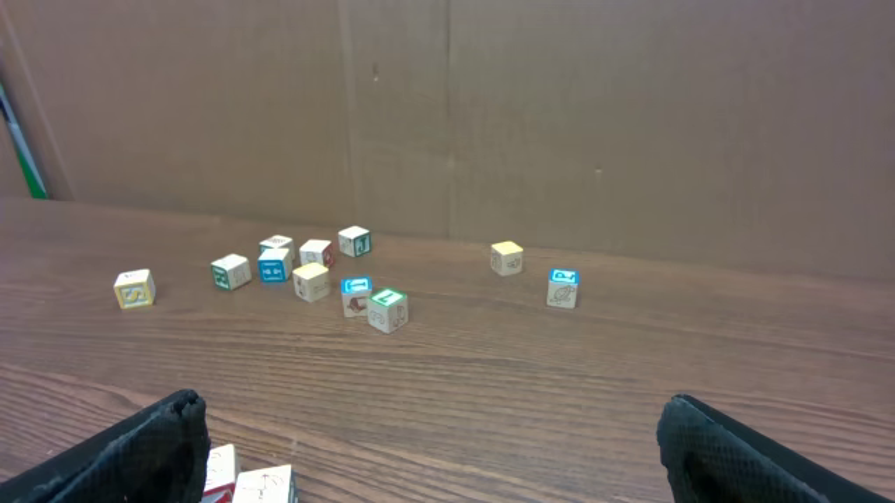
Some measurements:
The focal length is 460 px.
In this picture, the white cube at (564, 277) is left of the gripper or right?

right

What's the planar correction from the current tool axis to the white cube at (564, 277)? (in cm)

right: 12.6; down: 15.6

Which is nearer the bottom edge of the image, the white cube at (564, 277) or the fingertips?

the fingertips

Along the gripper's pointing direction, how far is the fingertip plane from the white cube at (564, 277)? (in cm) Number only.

35.6

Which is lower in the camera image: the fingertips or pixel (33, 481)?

pixel (33, 481)

